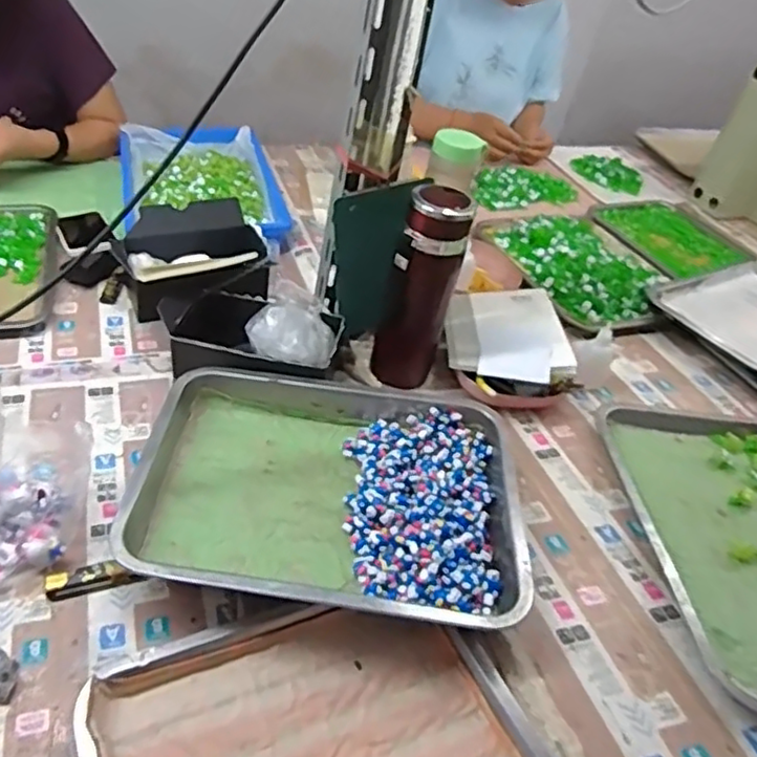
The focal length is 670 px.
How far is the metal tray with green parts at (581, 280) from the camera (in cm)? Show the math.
Edges: (509, 219), (652, 328)
Real size ≈ 27.9 cm
Size in the image = √((652 - 509)² + (328 - 219)²) = 180 px
Depth = focal length · real size / size in the image = 670 · 27.9 / 180 = 103.8 cm
